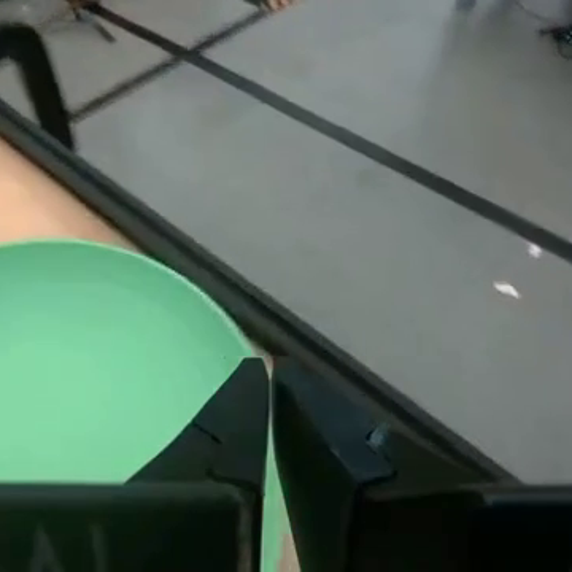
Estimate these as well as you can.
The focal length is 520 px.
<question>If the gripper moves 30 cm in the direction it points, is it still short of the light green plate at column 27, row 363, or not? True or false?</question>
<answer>false</answer>
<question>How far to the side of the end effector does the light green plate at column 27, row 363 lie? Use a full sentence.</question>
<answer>The left/right gap between the gripper fingers and the light green plate at column 27, row 363 measures 11.1 cm to the left.</answer>
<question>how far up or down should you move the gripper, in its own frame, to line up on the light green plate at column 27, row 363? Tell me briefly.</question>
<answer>The gripper should go 7.7 cm down.</answer>
